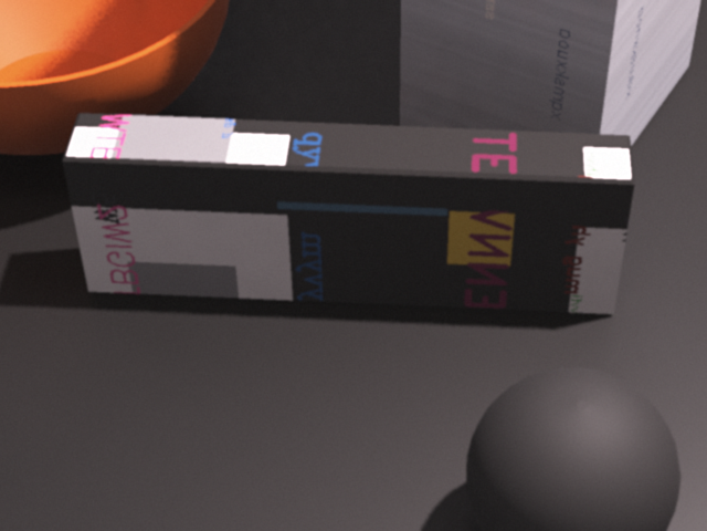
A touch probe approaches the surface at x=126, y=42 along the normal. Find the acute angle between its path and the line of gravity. 35°.
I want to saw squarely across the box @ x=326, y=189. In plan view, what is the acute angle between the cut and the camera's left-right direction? 85°.
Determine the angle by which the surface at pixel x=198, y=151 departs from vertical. 90°.
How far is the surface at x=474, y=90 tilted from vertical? 0°.
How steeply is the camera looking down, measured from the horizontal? 45°.
